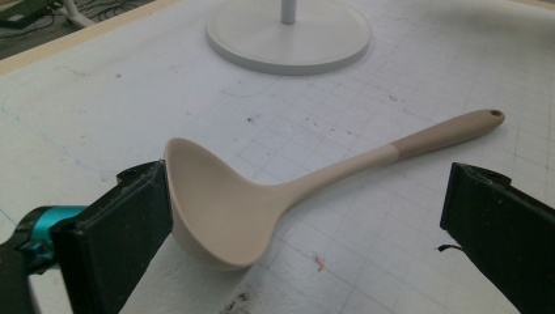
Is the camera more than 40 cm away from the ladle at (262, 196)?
No.
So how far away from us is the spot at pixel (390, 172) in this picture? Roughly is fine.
22 cm.
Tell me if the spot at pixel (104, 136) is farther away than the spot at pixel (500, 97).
No.
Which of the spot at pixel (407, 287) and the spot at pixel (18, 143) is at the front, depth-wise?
The spot at pixel (407, 287).
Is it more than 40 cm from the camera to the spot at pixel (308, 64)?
No.
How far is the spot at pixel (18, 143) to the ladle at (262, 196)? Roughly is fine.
21 cm.
